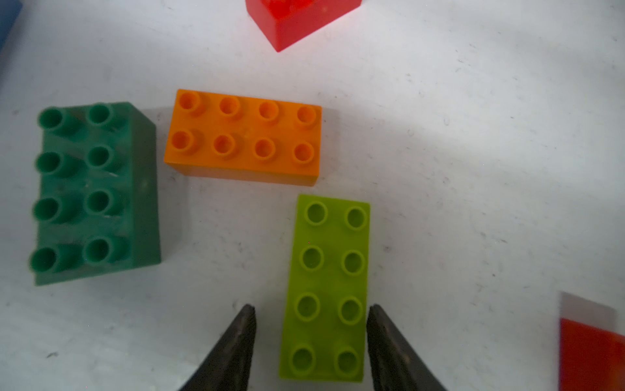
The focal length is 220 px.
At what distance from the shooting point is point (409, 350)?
2.72 inches

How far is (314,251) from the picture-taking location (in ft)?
0.27

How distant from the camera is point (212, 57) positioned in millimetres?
114

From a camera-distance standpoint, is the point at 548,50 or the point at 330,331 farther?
the point at 548,50

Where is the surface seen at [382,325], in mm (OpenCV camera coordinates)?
(26, 46, 81)

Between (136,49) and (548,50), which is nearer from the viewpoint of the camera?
(136,49)

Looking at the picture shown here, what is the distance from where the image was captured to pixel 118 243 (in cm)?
7.4

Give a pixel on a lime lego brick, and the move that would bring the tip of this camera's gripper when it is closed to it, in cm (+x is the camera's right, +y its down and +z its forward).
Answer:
(330, 271), offset (0.7, -2.2, -1.3)

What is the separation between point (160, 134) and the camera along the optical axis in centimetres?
10.4

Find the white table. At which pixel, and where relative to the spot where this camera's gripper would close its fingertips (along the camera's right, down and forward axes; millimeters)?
[473,169], offset (89, -61, 25)

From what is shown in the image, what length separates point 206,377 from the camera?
0.06 m

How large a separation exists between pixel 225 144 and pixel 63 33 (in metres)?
0.10

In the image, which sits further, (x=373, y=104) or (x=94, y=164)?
(x=373, y=104)

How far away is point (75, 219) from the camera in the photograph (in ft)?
0.25

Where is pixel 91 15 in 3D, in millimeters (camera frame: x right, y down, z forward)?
(-112, -83, 111)

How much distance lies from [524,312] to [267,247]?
132 mm

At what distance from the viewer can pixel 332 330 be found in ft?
0.26

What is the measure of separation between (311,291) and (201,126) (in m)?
0.07

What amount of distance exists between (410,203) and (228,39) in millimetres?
126

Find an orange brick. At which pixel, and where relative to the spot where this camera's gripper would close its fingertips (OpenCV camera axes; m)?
[243,136], offset (-0.028, -0.071, -0.006)
